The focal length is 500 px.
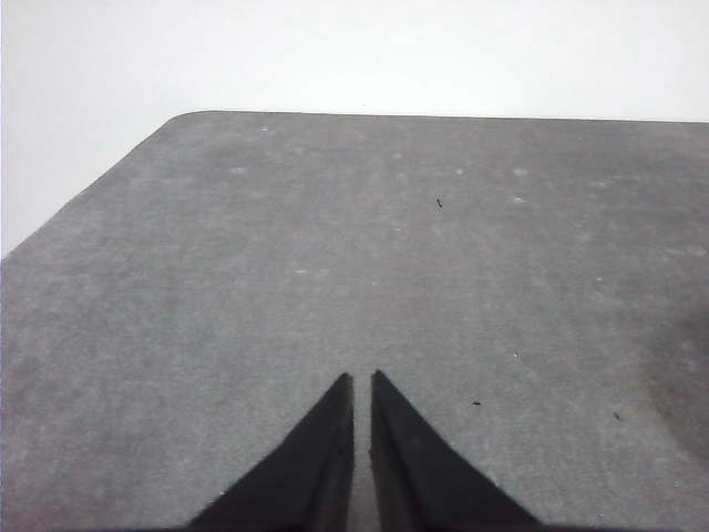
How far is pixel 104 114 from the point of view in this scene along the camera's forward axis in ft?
2.339

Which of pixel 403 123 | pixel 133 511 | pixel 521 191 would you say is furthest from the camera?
pixel 403 123

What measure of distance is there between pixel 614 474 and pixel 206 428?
200 mm

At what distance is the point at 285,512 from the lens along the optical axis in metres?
0.070

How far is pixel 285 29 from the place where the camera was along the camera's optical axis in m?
0.654

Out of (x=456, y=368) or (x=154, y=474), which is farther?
(x=456, y=368)

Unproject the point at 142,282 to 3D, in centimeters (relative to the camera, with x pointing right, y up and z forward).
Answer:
(-16.0, -1.1, 36.5)

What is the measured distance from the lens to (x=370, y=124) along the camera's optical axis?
0.686 meters

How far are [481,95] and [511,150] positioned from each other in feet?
0.436

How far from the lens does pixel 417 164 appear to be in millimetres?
566

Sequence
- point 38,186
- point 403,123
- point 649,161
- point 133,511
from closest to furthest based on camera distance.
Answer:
point 133,511, point 649,161, point 403,123, point 38,186

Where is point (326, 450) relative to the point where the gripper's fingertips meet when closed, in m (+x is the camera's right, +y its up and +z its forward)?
(-0.007, -0.002, -0.037)

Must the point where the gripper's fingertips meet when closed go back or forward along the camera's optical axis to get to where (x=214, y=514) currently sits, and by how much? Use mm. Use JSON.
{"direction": "back", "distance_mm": 53}

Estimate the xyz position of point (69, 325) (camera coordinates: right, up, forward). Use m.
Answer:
(-0.188, -0.038, 0.325)

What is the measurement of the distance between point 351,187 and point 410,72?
26.1 cm

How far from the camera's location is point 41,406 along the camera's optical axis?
10.59 inches

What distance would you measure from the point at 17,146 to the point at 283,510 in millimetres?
854

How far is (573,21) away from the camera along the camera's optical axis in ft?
2.120

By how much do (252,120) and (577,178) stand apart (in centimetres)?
42.7

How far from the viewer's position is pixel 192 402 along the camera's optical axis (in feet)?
0.891

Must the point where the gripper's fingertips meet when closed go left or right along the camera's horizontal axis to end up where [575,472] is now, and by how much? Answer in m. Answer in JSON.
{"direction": "right", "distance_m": 0.099}

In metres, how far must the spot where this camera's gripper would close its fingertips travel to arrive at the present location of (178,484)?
0.154

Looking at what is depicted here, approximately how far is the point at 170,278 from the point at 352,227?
0.156 meters

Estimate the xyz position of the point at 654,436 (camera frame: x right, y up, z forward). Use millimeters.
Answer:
(148, -86, 257)

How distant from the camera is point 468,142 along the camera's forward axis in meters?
0.629

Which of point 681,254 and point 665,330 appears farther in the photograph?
point 681,254
